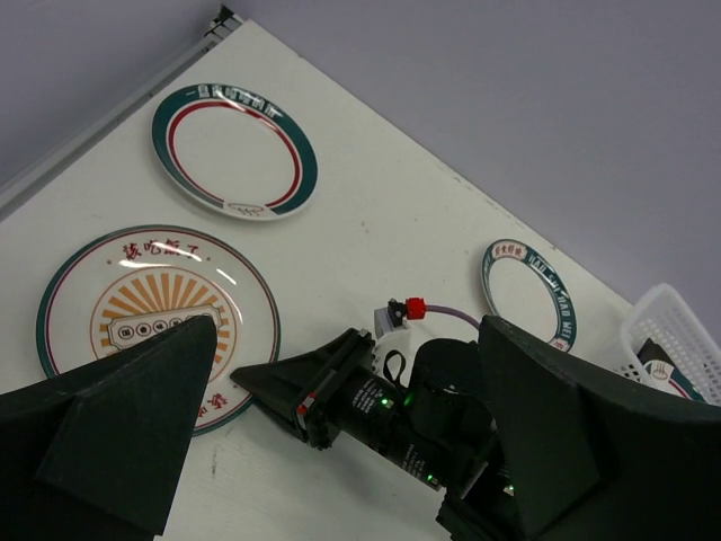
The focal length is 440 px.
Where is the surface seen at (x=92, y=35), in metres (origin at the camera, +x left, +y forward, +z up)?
(0.267, 0.428, 0.237)

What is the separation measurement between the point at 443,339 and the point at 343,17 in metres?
0.522

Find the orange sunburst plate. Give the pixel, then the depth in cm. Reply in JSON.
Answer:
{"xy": [159, 306], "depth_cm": 40.4}

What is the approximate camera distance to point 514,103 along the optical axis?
0.643m

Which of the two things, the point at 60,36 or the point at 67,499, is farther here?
the point at 60,36

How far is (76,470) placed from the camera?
77mm

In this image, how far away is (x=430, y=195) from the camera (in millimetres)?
685

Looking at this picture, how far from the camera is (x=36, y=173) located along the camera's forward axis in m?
0.406

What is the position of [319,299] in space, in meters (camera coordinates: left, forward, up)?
(0.050, 0.498, -0.026)

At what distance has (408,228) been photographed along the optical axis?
2.054 ft

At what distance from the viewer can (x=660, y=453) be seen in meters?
0.061

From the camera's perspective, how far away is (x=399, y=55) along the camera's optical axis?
640 millimetres

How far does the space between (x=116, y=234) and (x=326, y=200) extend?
0.252 m

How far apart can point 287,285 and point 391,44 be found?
1.299ft

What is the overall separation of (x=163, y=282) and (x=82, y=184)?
12.6cm

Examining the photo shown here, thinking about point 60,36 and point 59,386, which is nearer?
point 59,386

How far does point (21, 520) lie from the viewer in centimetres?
6.8

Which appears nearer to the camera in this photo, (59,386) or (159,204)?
(59,386)
